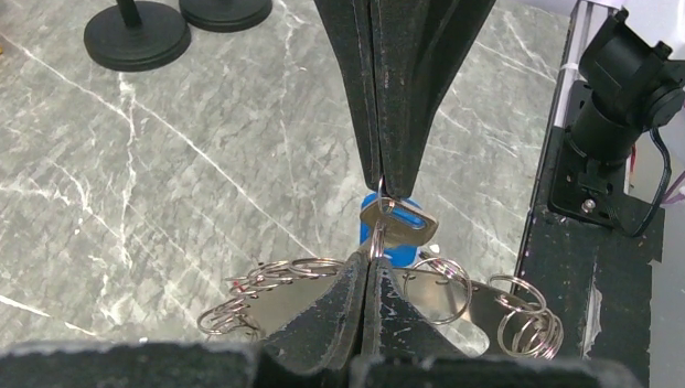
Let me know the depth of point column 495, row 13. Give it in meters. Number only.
0.633
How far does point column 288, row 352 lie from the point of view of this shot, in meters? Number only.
0.076
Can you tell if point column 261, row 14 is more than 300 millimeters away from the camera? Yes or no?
yes
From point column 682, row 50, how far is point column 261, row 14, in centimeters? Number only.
45.4
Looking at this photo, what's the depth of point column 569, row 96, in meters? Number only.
0.532
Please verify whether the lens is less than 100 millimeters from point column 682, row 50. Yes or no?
no
